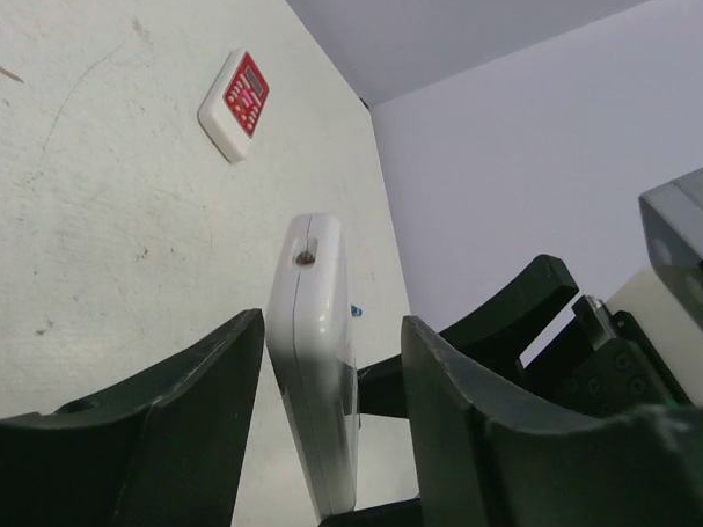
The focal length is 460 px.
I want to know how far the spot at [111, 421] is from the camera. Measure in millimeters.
62 millimeters.
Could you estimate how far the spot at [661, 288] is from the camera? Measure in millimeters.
164 millimeters.
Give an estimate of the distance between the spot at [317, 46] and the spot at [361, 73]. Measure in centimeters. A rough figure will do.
18 centimeters.
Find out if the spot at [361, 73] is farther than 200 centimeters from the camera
No.
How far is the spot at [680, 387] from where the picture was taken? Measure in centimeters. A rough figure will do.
15 centimeters.
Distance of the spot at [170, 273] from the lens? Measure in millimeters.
296 millimeters.
